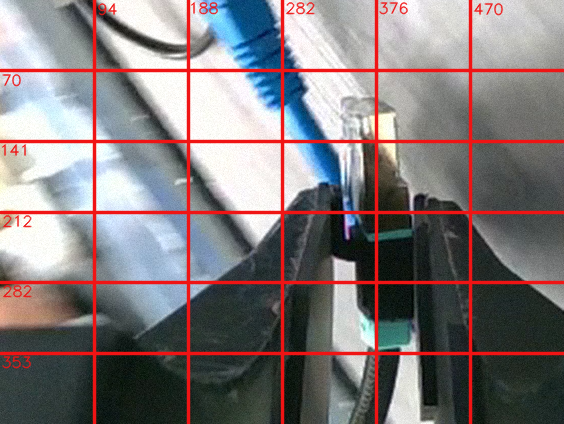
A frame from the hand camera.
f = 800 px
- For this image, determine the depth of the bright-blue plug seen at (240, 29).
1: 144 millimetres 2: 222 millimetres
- 1: 144 millimetres
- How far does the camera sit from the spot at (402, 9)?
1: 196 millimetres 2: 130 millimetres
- 2: 130 millimetres
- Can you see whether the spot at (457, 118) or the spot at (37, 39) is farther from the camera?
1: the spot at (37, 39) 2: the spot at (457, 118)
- 1: the spot at (37, 39)
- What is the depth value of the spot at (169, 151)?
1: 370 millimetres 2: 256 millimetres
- 1: 370 millimetres
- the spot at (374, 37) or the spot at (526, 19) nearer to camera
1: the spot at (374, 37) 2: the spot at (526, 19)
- 2: the spot at (526, 19)
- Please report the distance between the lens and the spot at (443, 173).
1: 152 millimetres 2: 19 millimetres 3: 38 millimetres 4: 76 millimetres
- 1: 152 millimetres
